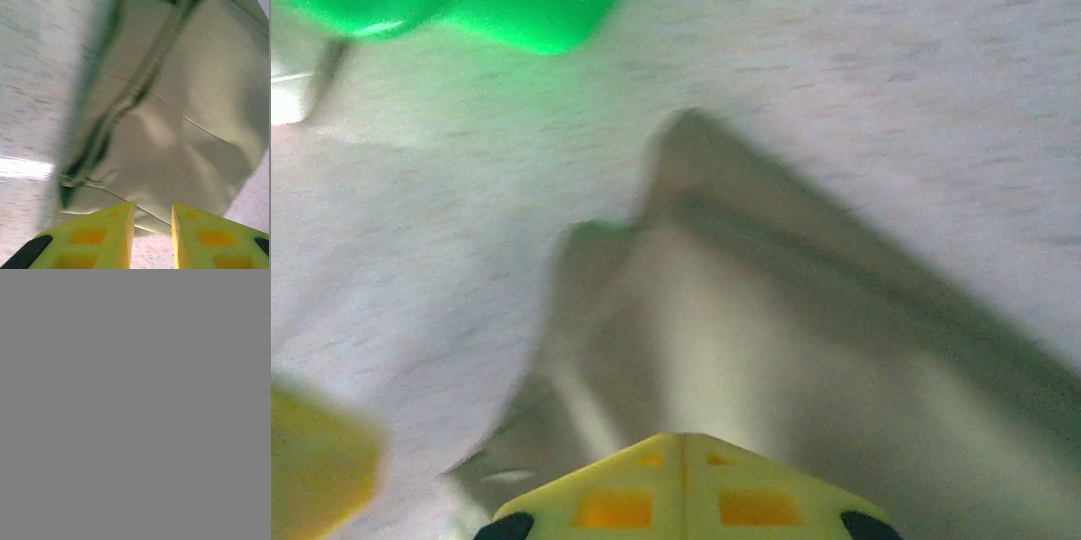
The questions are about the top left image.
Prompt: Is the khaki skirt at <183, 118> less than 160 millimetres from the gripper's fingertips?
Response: yes

